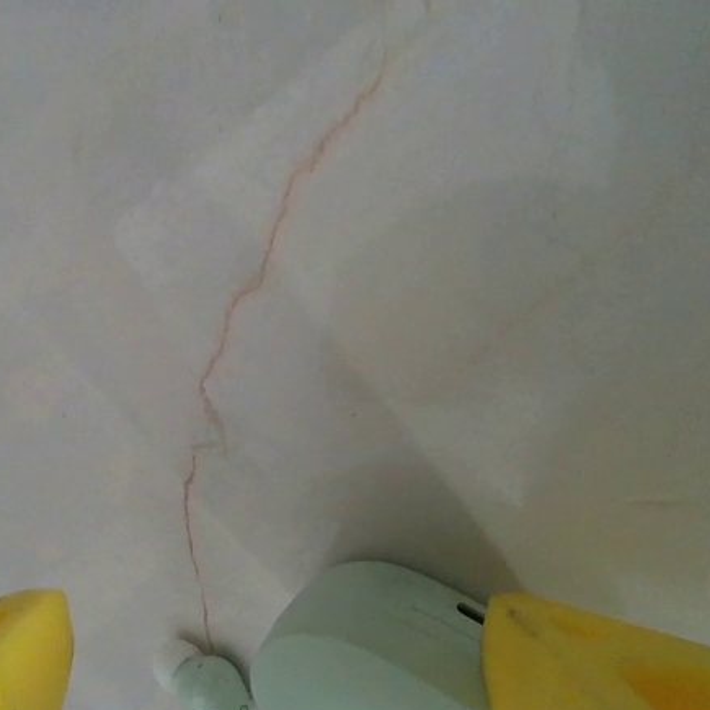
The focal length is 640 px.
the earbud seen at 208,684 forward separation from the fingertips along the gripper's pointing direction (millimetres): 33
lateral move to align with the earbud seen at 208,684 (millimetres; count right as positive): -16
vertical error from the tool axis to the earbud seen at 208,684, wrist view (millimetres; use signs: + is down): +55
